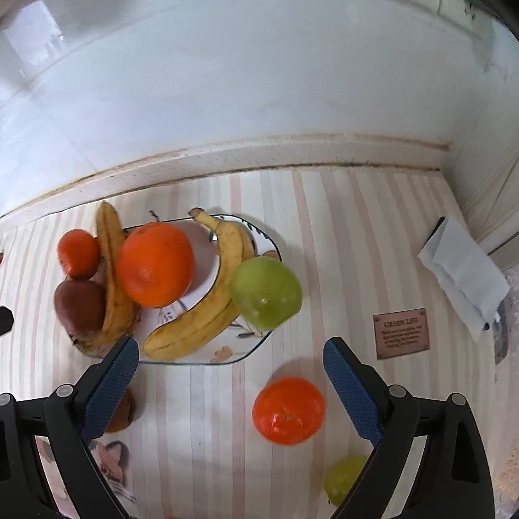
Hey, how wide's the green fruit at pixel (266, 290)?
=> The span of the green fruit at pixel (266, 290) from edge to edge is 5.2 cm.
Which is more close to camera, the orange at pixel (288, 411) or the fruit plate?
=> Between the fruit plate and the orange at pixel (288, 411), the nearer to the camera turns out to be the orange.
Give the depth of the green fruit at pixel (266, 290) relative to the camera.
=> Measured from the camera, the green fruit at pixel (266, 290) is 18.0 cm away.
